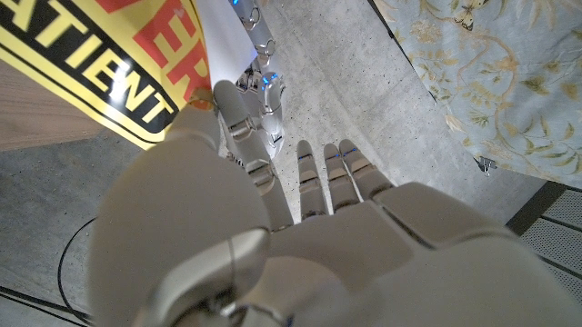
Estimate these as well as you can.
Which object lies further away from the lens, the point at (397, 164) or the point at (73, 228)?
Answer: point at (397, 164)
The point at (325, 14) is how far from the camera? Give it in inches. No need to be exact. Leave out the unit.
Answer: 27
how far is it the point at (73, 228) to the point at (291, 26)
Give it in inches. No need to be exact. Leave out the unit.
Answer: 38
